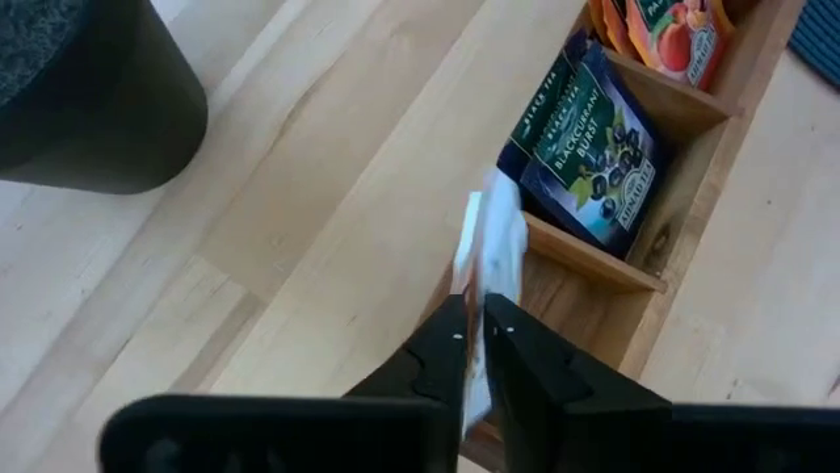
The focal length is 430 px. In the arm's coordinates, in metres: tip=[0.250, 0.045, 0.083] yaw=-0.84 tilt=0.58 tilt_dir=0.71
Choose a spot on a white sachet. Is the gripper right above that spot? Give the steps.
White sachet: pixel (488, 256)
Spot straight below the gripper: (443, 326)
Error right in the picture ≈ 0.007 m
Error up in the picture ≈ 0.015 m
Picture right, in the arm's axes = (cos(yaw), sin(yaw)) = (cos(-0.84), sin(-0.84)) = (0.667, -0.745)
Picture up, in the arm's axes = (-sin(yaw), cos(yaw)) = (0.745, 0.667)
Move = error right · picture right + error up · picture up = 0.007 · (0.667, -0.745) + 0.015 · (0.745, 0.667) = (0.016, 0.005) m
Target = tip + move = (0.250, 0.045) + (0.016, 0.005) = (0.266, 0.050) m
Length of the move = √(0.016² + 0.005²) = 0.017 m
Lined up (within 0.02 m)? 0.017 < 0.02, so yes
